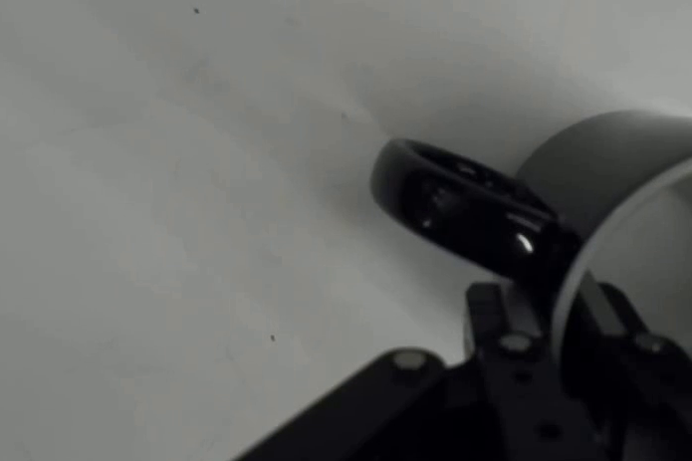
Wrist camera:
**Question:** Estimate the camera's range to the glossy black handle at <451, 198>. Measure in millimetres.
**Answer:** 149 millimetres

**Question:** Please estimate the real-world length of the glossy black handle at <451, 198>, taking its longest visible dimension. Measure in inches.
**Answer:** 1.9 inches

